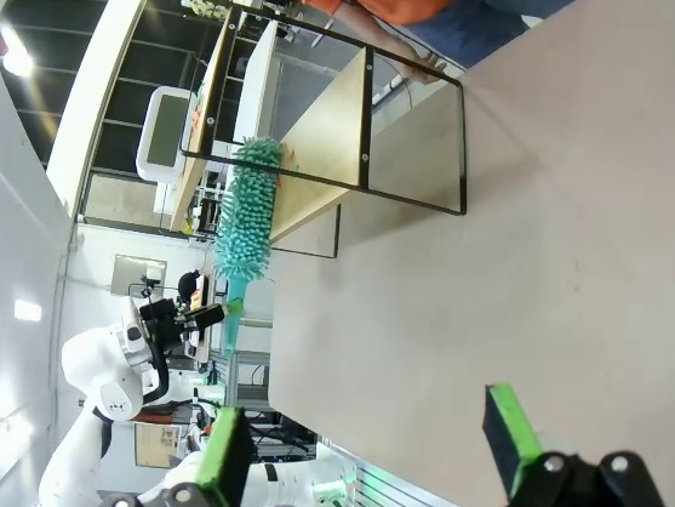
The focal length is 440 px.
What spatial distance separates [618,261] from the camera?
1.124 ft

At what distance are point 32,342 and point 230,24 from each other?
4.69m

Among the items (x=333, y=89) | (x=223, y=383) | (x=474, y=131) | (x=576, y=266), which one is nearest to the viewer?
(x=576, y=266)

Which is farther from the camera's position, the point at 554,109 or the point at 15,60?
the point at 15,60

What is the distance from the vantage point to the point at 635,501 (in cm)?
7.3

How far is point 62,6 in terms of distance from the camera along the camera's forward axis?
4.25m

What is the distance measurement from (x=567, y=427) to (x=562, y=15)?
0.47 meters

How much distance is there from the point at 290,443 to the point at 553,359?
2.50 meters

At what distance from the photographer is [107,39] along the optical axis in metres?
4.66

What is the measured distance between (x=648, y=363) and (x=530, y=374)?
5.54 inches

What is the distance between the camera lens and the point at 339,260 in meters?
0.89

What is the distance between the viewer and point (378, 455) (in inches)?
25.63

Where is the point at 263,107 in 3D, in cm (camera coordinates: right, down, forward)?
(-35.7, -70.1, 200.0)

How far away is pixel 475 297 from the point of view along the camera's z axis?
0.52 meters

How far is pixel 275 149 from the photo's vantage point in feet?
2.66

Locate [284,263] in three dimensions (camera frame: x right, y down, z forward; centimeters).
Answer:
(-14.9, 2.8, 121.6)

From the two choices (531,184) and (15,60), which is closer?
(531,184)

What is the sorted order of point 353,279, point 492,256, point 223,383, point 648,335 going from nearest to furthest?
point 648,335, point 492,256, point 353,279, point 223,383

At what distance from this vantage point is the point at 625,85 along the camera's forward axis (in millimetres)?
345

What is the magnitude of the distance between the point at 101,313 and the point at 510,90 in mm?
5656

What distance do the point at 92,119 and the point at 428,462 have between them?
5.55 m

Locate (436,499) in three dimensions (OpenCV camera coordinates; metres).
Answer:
(0.178, 0.445, 0.693)

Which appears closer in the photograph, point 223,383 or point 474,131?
point 474,131
